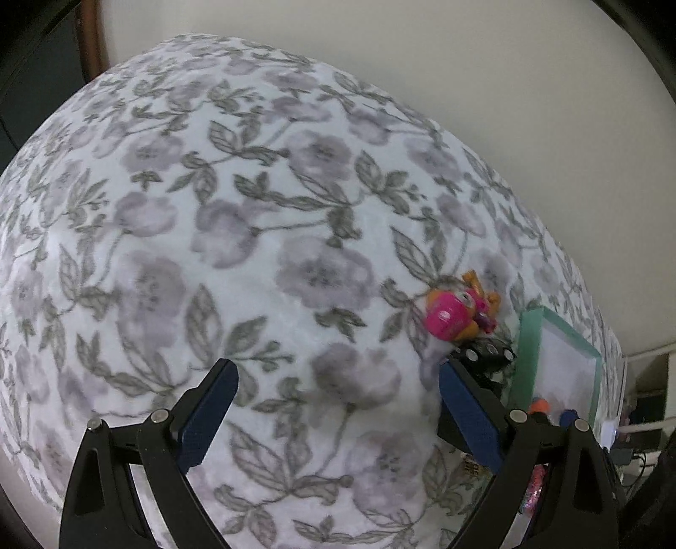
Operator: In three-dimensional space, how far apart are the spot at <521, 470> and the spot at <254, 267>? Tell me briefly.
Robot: Around 179 mm.
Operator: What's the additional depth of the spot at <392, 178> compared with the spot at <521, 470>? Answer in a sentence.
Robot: The spot at <392, 178> sits 190 mm further back.
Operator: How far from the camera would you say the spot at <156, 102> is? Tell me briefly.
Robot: Looks like 193 mm.
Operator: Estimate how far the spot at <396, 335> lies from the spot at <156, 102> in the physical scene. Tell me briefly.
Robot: About 370 mm apart.
